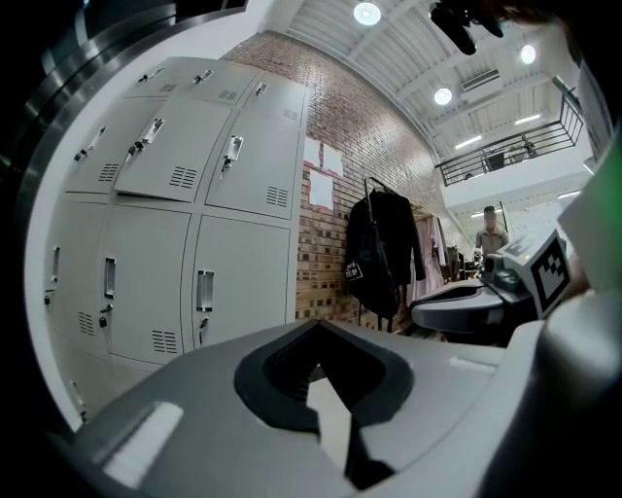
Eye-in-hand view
Distance from camera to the black coat at [397, 222] minus distance to the spot at [279, 249]: what is it?
=> 19 in.
Distance from camera to the spot at [320, 152] minus distance to the spot at [210, 165]: what is it?
=> 29 in.
Distance from camera to the spot at [431, 168] minus distance to the spot at [330, 134]: what is it?
=> 64 in.
How far does the camera sit from the spot at [371, 177]?
=> 41 in.
